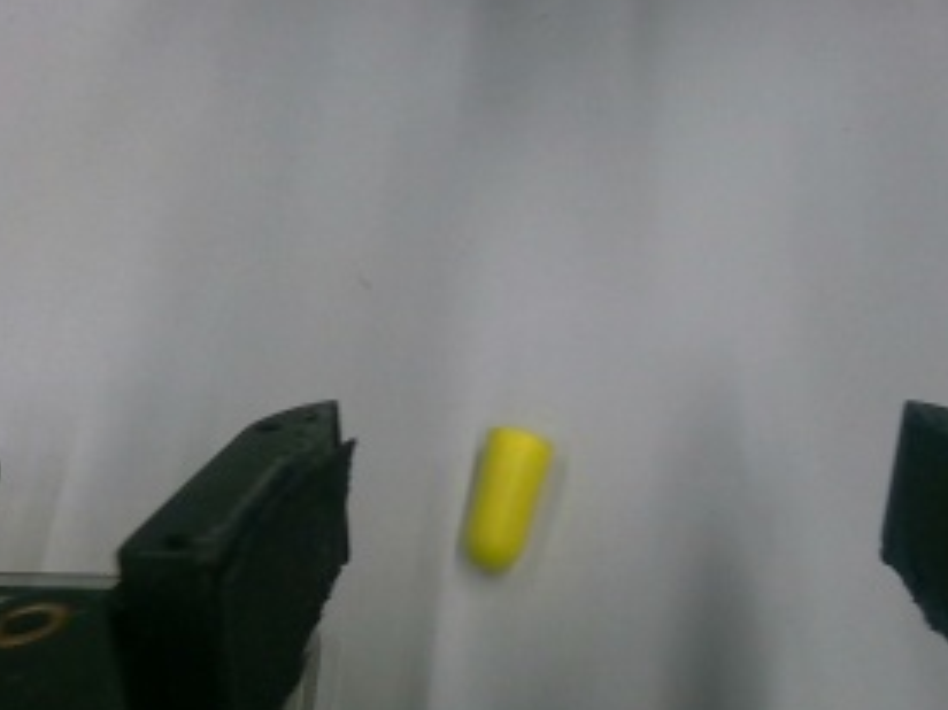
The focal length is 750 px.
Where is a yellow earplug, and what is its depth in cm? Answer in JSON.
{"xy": [518, 453], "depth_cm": 13.4}
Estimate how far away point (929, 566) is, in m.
0.089
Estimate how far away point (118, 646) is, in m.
0.065
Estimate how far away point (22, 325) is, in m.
0.159
